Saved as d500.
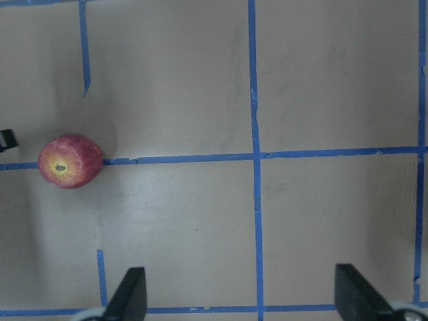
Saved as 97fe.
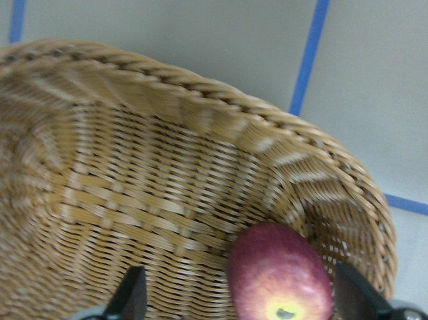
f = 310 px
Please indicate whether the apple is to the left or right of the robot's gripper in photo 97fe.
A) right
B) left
A) right
